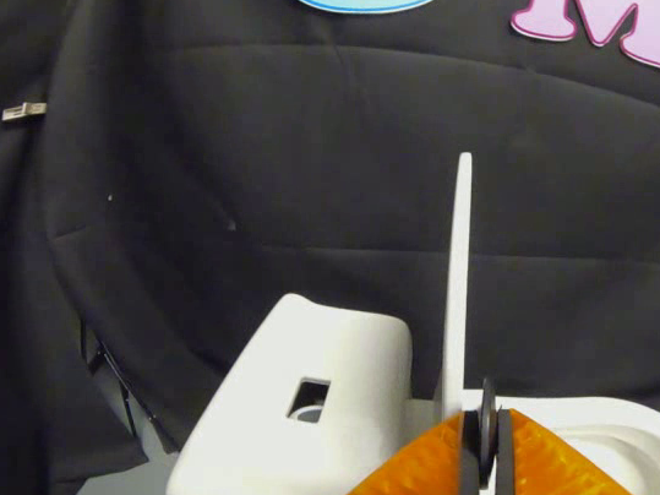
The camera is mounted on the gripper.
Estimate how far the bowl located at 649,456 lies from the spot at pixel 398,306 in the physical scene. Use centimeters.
approx. 56.5 centimetres
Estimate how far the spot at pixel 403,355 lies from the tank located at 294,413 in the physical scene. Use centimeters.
approx. 16.2 centimetres
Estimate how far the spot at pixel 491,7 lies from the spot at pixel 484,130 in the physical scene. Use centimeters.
approx. 25.4 centimetres
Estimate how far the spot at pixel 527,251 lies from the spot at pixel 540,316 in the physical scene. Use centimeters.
approx. 18.3 centimetres
